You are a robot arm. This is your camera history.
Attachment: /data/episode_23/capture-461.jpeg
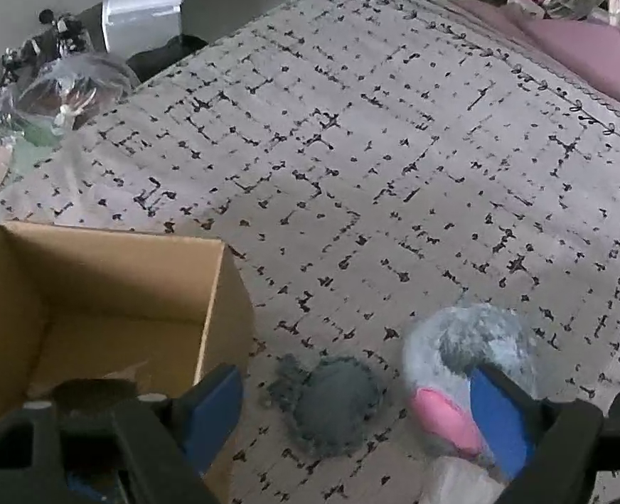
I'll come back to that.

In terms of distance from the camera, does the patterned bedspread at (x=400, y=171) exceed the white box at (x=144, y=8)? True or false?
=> false
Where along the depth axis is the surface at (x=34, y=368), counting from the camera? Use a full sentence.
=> The distance from the camera to the surface at (x=34, y=368) is 12.6 inches.
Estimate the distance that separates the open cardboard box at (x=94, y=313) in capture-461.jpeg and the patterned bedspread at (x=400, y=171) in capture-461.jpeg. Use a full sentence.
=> The open cardboard box at (x=94, y=313) in capture-461.jpeg and the patterned bedspread at (x=400, y=171) in capture-461.jpeg are 10.3 inches apart.
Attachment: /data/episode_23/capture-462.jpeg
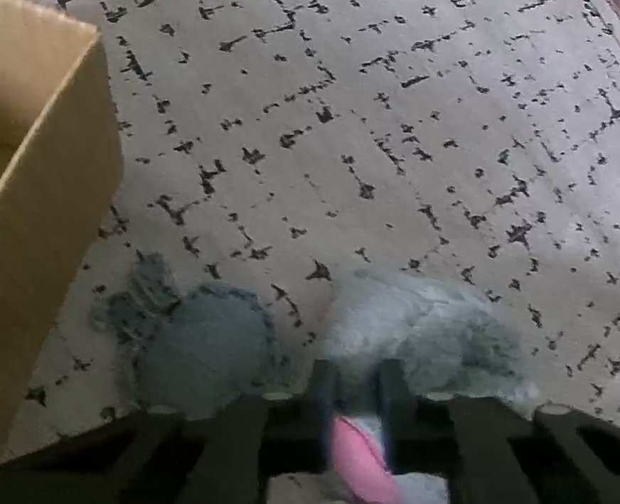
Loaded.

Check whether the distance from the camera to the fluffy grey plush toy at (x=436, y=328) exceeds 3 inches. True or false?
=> true
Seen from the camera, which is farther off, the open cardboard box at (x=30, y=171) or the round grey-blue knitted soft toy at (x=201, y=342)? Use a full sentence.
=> Between the open cardboard box at (x=30, y=171) and the round grey-blue knitted soft toy at (x=201, y=342), the more distant from the lens is the round grey-blue knitted soft toy.
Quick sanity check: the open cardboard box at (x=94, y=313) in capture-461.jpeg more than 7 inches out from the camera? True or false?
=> true
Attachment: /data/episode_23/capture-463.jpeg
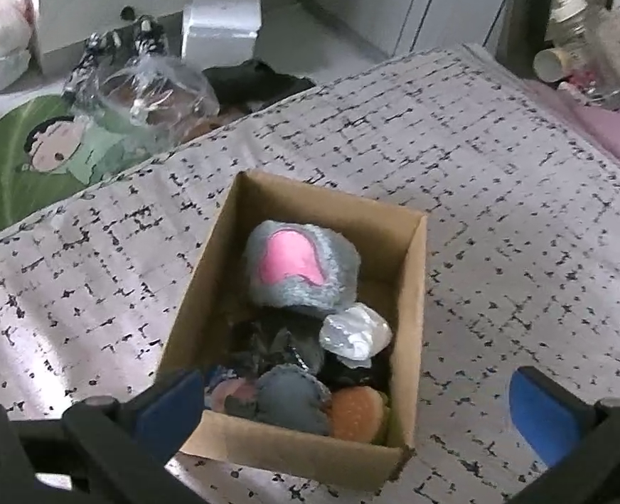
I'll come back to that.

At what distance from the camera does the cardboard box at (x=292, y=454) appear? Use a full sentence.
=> The cardboard box at (x=292, y=454) has a depth from the camera of 11.8 inches.
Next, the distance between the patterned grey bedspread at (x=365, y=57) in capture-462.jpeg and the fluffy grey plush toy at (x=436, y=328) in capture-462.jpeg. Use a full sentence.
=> The fluffy grey plush toy at (x=436, y=328) in capture-462.jpeg lies at a distance from the patterned grey bedspread at (x=365, y=57) in capture-462.jpeg of about 6.5 inches.
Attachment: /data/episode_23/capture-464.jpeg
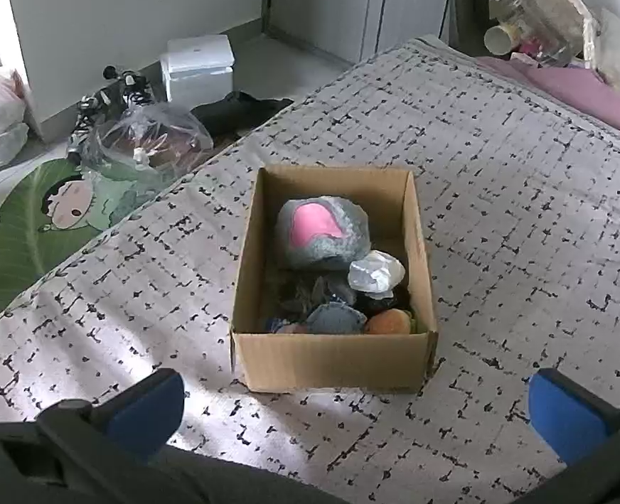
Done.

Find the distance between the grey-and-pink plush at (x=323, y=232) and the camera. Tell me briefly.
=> The depth of the grey-and-pink plush at (x=323, y=232) is 18.7 inches.
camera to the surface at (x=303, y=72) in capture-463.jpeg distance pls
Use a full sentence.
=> Seen from the camera, the surface at (x=303, y=72) in capture-463.jpeg lies at a depth of 56.6 inches.
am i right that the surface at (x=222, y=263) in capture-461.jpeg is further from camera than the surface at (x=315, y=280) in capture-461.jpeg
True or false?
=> false
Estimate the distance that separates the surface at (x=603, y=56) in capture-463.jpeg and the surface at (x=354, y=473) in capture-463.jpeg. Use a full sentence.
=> The 3D distance between the surface at (x=603, y=56) in capture-463.jpeg and the surface at (x=354, y=473) in capture-463.jpeg comes to 33.9 inches.
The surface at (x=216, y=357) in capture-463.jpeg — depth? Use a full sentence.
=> Looking through the camera, the surface at (x=216, y=357) in capture-463.jpeg is about 15.1 inches away.
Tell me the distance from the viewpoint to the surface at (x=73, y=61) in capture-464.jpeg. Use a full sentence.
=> Measured from the camera, the surface at (x=73, y=61) in capture-464.jpeg is 52.1 inches away.
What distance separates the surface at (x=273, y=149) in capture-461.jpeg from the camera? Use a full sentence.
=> Along the camera's viewing axis, the surface at (x=273, y=149) in capture-461.jpeg is 17.3 inches out.
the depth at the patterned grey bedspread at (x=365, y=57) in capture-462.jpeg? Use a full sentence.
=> The distance from the camera to the patterned grey bedspread at (x=365, y=57) in capture-462.jpeg comes out to 10.4 inches.
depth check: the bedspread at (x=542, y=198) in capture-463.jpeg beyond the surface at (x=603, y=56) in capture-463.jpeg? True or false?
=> false
